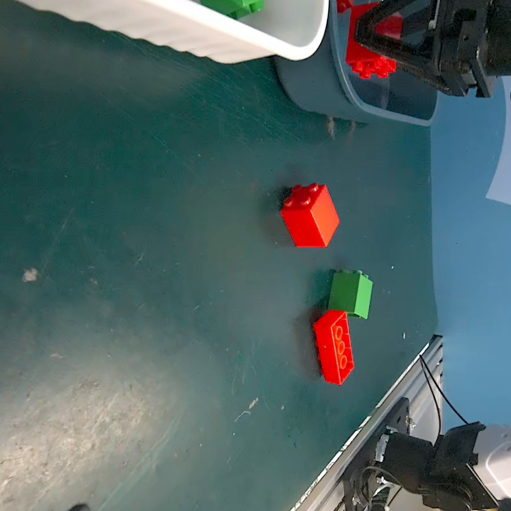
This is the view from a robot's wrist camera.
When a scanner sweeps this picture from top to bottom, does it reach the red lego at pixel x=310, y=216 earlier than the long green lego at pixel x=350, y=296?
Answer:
yes
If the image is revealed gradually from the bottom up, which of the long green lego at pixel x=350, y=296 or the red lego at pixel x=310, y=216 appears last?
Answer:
the red lego
